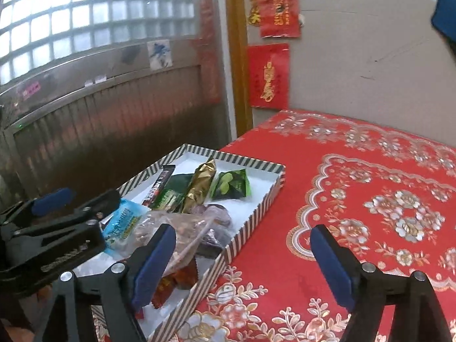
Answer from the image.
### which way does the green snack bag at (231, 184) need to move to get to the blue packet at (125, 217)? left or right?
left

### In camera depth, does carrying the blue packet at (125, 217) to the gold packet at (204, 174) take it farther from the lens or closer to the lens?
farther

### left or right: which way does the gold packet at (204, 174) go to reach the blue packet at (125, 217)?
left

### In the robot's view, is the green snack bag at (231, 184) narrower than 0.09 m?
yep

